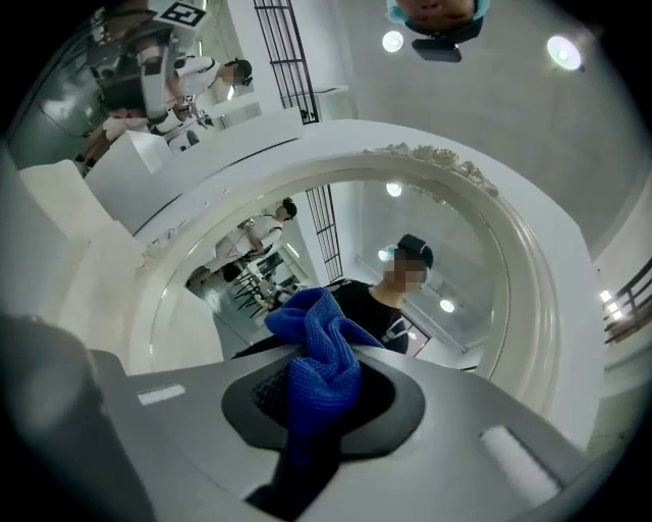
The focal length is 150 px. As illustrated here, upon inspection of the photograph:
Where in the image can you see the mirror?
(438, 306)

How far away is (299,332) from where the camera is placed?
0.320 feet

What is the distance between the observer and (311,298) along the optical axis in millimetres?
118

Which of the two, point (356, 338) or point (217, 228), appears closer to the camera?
point (356, 338)

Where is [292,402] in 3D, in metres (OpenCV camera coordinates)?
(-0.015, 0.063, 0.056)

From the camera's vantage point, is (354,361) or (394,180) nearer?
(354,361)

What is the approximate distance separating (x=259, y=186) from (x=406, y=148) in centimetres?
36.8

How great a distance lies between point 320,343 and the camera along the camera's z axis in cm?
8.3

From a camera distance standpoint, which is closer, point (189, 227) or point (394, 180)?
point (189, 227)

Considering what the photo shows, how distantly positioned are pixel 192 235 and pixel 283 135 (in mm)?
1150

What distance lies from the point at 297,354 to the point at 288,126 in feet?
4.61

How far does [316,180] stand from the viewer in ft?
1.18

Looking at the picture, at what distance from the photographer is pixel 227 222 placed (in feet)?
0.98

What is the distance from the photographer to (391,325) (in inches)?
22.42

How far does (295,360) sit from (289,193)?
1.211ft

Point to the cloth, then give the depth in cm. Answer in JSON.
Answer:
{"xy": [320, 357], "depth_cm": 7.7}

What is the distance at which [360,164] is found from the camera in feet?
1.08

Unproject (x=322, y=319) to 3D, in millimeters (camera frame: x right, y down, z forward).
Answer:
(-2, 37, 100)

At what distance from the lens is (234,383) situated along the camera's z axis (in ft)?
0.15
